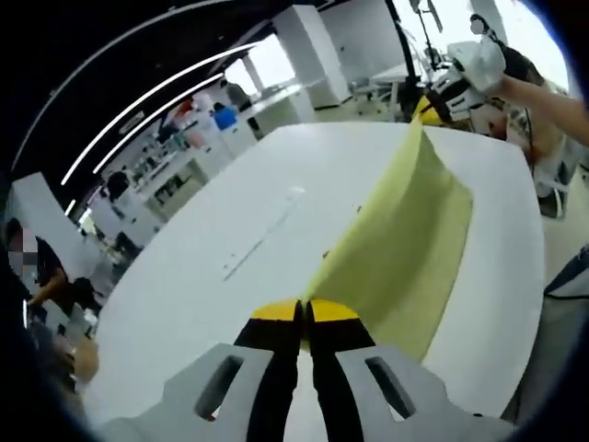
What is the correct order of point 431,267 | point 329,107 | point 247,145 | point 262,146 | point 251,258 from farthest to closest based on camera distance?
point 329,107, point 247,145, point 262,146, point 251,258, point 431,267

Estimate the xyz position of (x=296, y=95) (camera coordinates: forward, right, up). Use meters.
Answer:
(2.555, -0.090, 1.860)

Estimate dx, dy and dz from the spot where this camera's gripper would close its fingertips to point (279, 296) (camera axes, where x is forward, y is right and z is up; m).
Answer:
(0.191, -0.038, -0.084)

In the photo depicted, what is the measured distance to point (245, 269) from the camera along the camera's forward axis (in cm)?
38.8

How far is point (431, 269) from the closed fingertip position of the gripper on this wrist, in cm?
20.3

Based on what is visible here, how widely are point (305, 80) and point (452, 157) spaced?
4250 mm

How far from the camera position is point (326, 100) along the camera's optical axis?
11.247ft

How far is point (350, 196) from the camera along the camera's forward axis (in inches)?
16.66

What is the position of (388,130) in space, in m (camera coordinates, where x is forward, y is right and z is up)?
(0.577, 0.296, 0.300)

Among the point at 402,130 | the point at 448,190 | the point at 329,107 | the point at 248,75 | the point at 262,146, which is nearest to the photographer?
the point at 448,190

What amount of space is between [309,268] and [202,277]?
275 millimetres

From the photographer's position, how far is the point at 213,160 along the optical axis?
204.1cm

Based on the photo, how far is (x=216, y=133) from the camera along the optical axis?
6.547 ft

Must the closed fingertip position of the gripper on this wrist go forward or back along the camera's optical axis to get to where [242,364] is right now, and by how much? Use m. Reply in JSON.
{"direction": "back", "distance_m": 0.072}

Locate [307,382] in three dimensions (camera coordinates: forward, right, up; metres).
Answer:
(0.195, 0.007, -0.223)

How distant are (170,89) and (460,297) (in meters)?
6.28

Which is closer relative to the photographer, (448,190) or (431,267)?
(431,267)

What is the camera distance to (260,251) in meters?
0.41

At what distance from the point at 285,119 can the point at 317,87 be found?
3.967 feet

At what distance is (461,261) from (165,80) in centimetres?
533.4

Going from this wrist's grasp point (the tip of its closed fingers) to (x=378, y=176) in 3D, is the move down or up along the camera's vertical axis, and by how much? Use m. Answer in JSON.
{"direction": "up", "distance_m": 0.149}

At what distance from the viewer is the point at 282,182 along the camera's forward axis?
571 millimetres

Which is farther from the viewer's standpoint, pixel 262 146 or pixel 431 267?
pixel 262 146

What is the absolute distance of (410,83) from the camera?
1.839ft

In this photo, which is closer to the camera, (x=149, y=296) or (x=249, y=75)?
(x=149, y=296)

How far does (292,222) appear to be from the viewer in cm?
43.5

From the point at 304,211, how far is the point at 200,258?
31.1 cm
